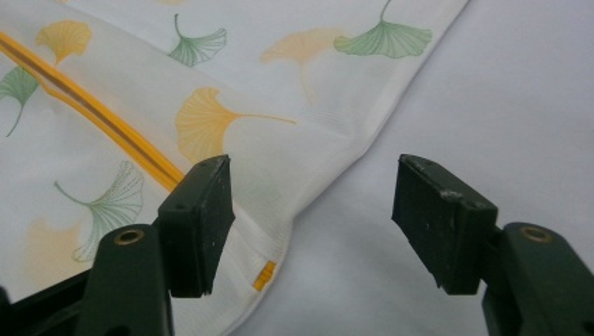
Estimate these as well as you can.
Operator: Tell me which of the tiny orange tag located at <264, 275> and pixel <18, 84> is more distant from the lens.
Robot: Farther: pixel <18, 84>
